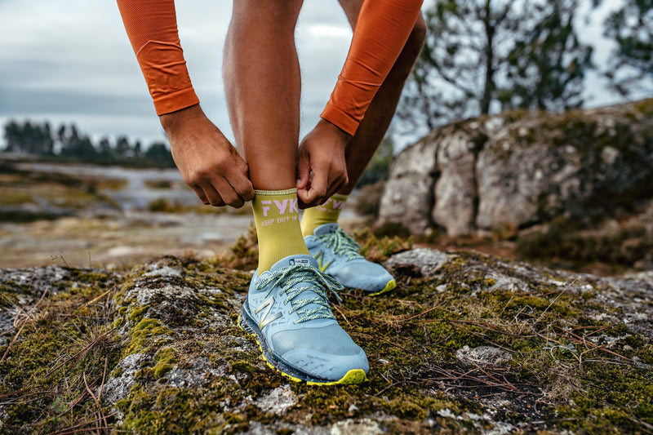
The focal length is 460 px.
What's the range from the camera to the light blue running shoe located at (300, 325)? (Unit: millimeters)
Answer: Roughly 641 mm.
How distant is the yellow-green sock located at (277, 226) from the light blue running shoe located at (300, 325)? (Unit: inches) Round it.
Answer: My estimate is 6 in.
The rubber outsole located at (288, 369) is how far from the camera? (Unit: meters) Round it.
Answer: It's roughly 0.60 m from the lens.
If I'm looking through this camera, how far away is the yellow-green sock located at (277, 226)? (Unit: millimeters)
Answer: The camera is 720 mm from the yellow-green sock located at (277, 226).
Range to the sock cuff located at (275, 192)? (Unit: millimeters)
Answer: The sock cuff located at (275, 192) sits about 708 mm away.
